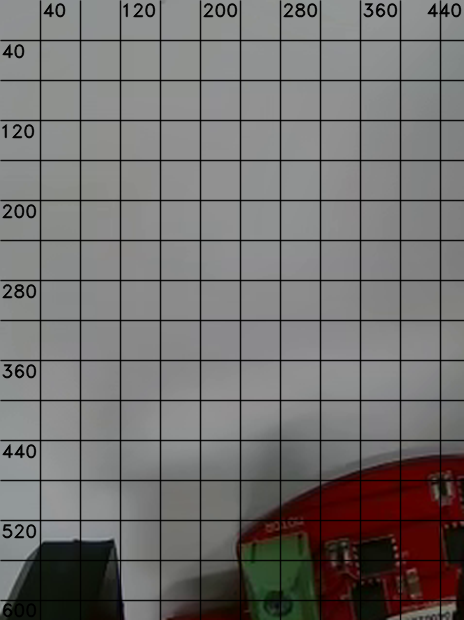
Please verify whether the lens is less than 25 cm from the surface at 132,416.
Yes
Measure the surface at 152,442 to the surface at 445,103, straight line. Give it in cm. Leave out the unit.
6.7
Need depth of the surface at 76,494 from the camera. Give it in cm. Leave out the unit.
12.3
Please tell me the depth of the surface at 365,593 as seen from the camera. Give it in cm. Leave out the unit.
12.4
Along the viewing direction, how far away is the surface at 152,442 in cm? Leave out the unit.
12.1
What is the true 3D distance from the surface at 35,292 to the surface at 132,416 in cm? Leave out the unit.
2.4
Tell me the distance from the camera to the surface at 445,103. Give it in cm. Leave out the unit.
10.4
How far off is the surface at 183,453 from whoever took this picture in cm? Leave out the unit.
12.1
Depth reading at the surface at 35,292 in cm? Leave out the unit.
11.3
